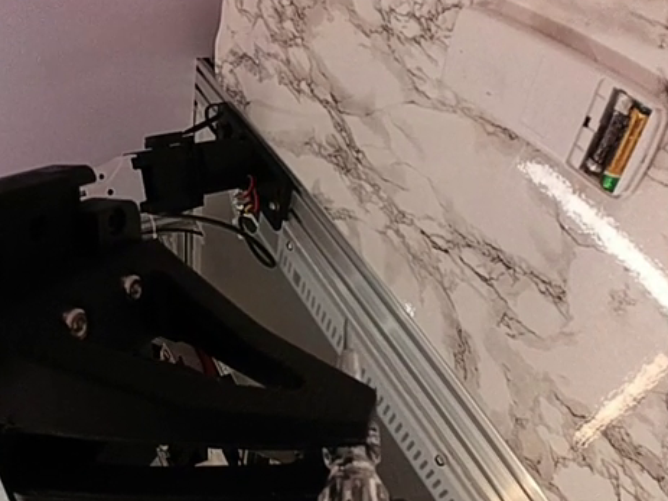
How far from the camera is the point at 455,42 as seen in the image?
0.873 feet

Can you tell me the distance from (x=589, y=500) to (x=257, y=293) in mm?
498

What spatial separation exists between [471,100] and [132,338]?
226 millimetres

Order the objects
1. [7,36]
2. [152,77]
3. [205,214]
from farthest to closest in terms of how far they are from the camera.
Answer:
[205,214] → [152,77] → [7,36]

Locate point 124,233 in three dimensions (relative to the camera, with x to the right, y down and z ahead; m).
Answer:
(-0.057, -0.005, 0.127)

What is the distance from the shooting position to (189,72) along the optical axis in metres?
0.68

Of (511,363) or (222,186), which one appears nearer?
(511,363)

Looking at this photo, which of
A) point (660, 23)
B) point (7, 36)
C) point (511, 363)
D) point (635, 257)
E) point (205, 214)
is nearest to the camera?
point (660, 23)

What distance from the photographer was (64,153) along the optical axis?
0.67 m

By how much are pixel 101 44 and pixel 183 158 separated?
0.24m

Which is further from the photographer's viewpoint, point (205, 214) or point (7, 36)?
point (205, 214)

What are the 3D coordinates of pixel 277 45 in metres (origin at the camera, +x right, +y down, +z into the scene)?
(-0.055, -0.209, 0.478)

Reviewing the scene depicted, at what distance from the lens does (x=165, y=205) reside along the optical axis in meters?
0.50

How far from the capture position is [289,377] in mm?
101

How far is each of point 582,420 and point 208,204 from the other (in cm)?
63.5

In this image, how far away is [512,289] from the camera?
0.29 metres

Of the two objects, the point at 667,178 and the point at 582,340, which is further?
the point at 582,340

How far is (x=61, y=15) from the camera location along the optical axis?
20.43 inches

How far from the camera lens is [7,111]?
1.863 feet

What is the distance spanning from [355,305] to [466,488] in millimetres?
195

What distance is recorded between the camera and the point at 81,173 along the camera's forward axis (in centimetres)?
12.1

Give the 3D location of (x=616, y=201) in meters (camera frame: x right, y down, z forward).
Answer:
(0.142, -0.026, 0.222)

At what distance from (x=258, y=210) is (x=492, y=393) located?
1.169 feet
